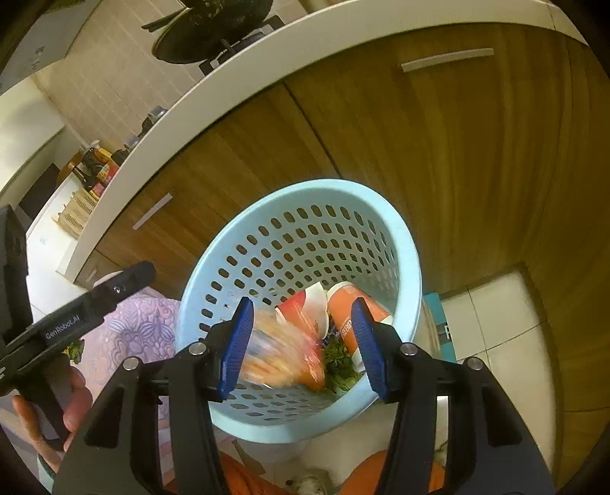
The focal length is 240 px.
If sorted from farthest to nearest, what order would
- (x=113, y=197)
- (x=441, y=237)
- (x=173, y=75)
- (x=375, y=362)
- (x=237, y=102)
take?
1. (x=173, y=75)
2. (x=441, y=237)
3. (x=113, y=197)
4. (x=237, y=102)
5. (x=375, y=362)

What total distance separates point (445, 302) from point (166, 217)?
834 millimetres

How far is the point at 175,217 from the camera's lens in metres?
0.36

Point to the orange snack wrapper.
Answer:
(278, 358)

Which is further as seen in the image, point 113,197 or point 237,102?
point 113,197

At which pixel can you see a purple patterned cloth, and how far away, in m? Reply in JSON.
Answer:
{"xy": [130, 328], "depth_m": 0.266}

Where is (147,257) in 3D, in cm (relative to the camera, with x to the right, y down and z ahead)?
(-36.5, 2.4, 45.8)

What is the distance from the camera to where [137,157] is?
24.8 cm

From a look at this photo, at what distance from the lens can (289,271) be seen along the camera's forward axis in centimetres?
36.6

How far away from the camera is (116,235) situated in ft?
1.28

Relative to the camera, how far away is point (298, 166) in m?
0.30

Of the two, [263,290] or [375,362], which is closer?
[375,362]

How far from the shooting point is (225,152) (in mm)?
279

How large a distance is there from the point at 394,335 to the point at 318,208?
20.8cm

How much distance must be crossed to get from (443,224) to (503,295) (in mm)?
498

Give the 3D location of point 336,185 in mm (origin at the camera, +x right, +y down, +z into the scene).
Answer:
(34, -65, 235)

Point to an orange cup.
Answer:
(347, 304)

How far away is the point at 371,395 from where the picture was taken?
11.2 centimetres

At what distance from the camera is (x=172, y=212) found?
0.35m

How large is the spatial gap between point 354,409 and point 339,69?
30.0 centimetres

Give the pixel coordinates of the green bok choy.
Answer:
(339, 366)

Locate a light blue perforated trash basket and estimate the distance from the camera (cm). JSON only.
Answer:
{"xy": [404, 236], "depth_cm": 16.2}
